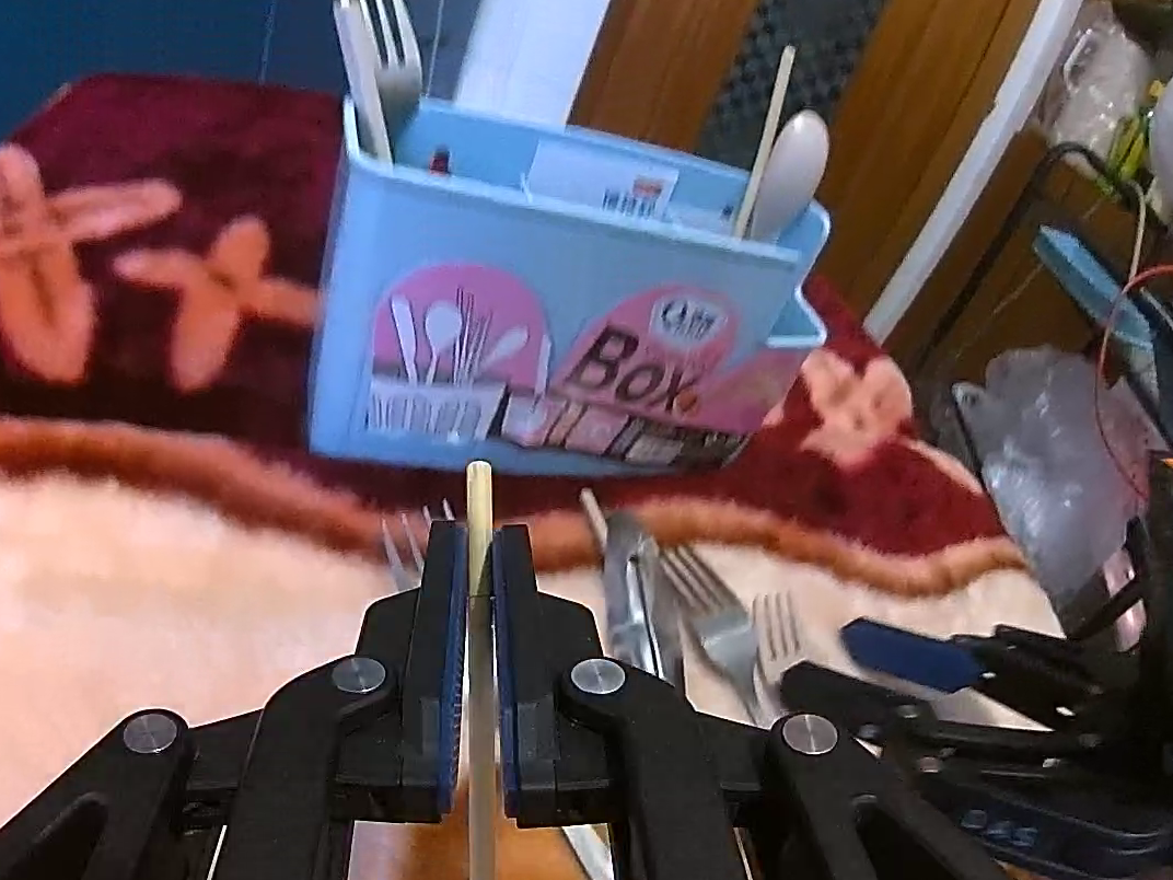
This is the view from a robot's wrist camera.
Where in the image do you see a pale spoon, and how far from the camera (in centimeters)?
(791,165), 24.6 cm
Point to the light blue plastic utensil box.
(556,297)
